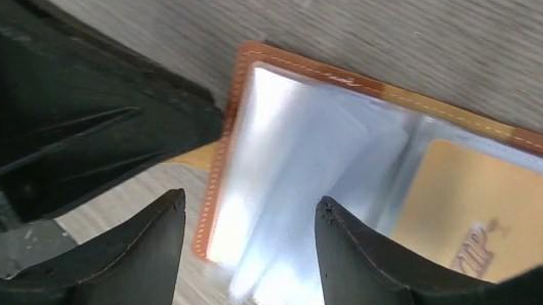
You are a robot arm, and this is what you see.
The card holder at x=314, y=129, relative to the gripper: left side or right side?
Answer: Right, as far as I can tell.
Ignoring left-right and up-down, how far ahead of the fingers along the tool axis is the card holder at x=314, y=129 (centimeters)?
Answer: 2 cm more.
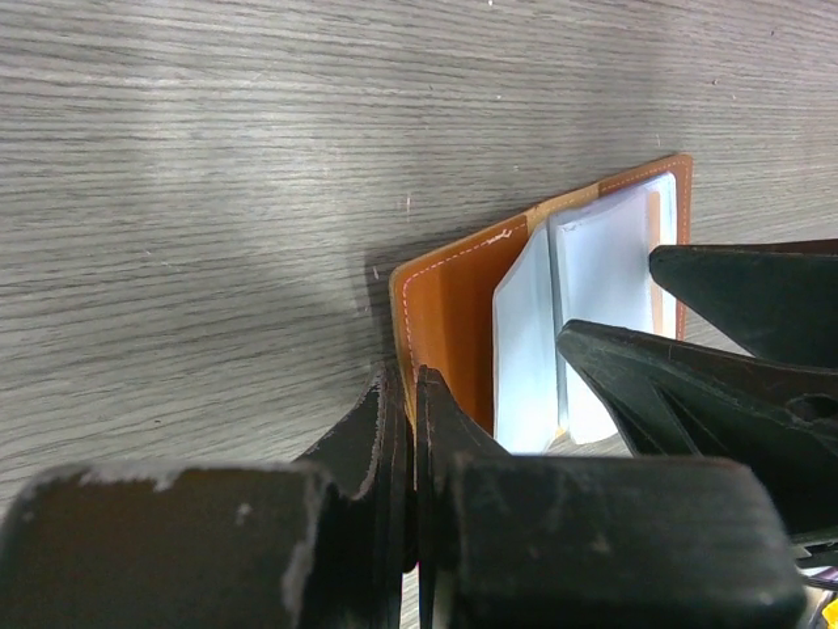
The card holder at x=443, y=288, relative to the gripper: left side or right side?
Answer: Right, as far as I can tell.
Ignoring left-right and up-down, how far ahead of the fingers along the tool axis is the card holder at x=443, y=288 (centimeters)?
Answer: 3 cm more.
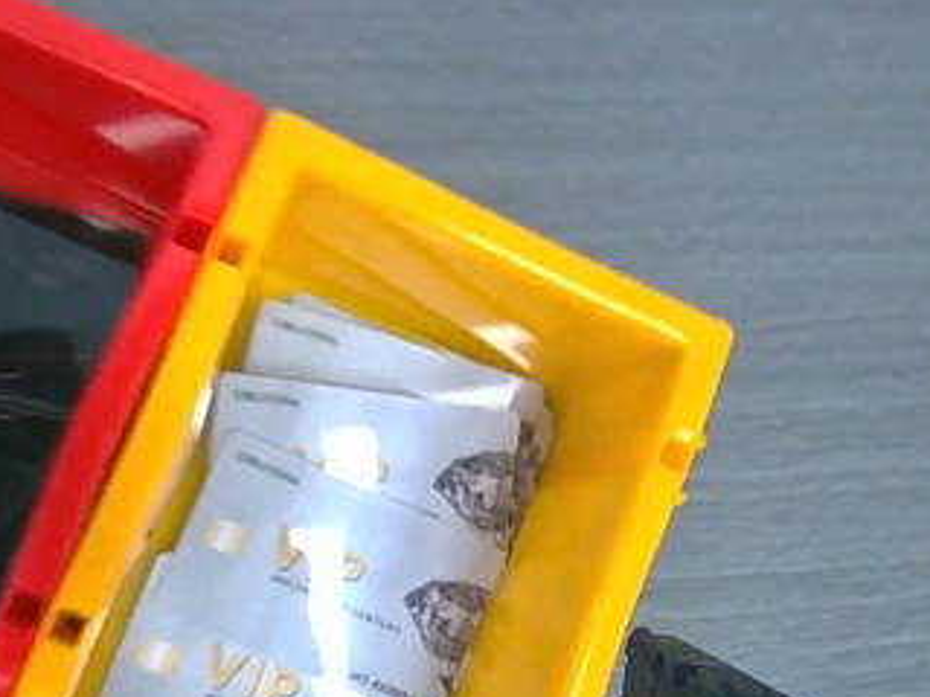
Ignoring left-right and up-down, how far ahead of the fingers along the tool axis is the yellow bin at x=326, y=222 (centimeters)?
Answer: 15 cm more.
